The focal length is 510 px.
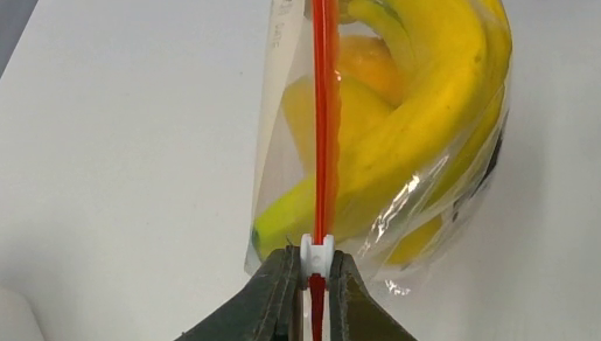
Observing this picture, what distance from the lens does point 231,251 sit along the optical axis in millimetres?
441

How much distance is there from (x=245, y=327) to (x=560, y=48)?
1.410 ft

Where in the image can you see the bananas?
[427, 71]

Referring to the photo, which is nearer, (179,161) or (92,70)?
(179,161)

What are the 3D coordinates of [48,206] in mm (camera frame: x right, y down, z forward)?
(-255, 37, 527)

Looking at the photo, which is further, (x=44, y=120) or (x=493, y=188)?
(x=44, y=120)

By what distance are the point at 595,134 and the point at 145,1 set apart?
49.5 centimetres

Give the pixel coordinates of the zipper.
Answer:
(322, 71)

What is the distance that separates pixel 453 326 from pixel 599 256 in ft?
0.39

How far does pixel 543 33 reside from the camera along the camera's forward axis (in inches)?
17.12

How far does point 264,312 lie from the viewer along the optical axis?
94 mm

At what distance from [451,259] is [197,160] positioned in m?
0.25

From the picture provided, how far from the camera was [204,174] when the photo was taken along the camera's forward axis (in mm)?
483

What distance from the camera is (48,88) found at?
1.961 feet

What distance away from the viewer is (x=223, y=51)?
539mm

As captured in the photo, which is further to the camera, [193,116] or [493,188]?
[193,116]

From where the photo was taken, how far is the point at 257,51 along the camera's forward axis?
0.53 metres

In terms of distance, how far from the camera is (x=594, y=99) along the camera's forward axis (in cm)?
39.7

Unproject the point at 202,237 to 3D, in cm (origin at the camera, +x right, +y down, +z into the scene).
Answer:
(-8.7, 6.0, 45.6)
